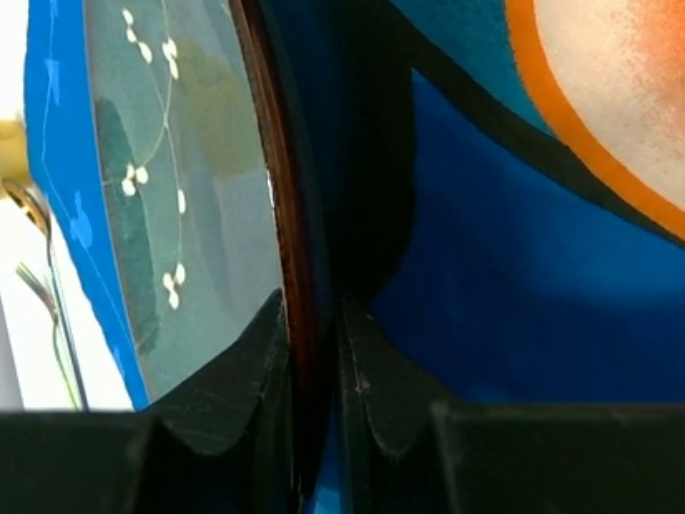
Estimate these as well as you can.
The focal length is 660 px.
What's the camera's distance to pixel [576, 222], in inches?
5 in or so.
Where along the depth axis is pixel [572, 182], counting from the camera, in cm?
The camera is 11 cm from pixel [572, 182].
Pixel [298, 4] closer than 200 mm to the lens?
yes
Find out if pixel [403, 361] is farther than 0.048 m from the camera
yes
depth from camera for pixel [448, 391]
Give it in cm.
It's about 9 cm away.
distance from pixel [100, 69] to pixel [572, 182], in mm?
Approximately 198 mm.
